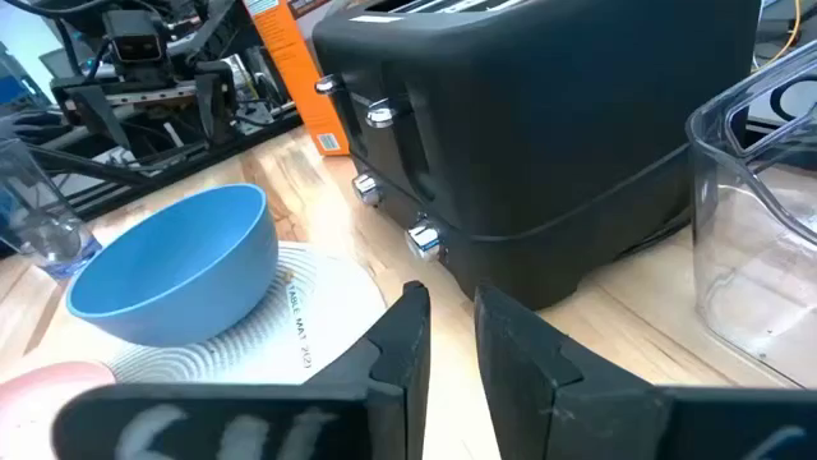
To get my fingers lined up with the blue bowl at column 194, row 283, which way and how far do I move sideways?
14.7 cm left, approximately.
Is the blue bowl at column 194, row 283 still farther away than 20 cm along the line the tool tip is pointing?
No
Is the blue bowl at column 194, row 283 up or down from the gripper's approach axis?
Go down.
